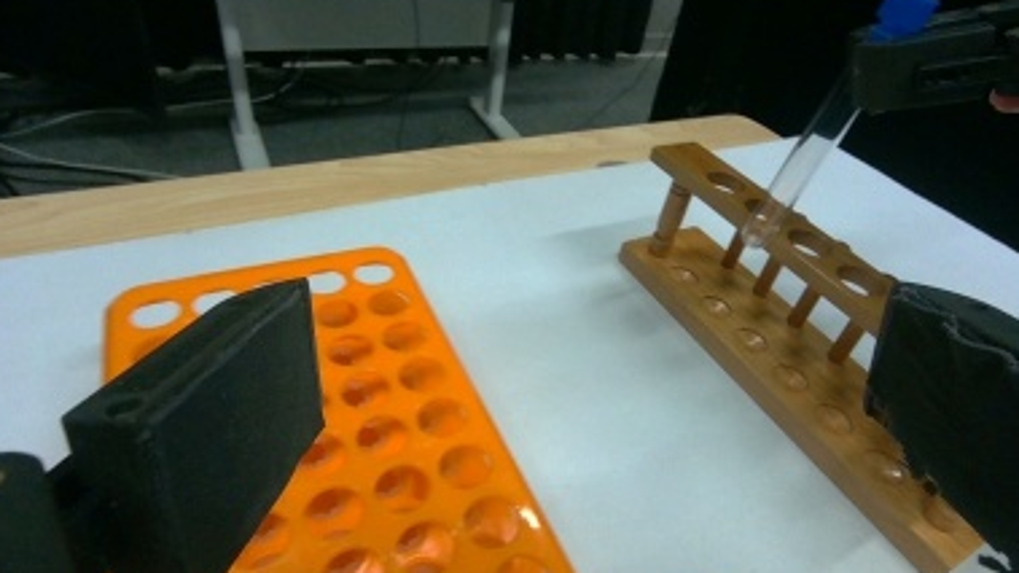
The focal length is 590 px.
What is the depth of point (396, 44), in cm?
169.0
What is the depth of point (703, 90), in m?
1.515
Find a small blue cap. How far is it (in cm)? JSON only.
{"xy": [907, 6], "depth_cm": 19.9}
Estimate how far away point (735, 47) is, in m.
1.398
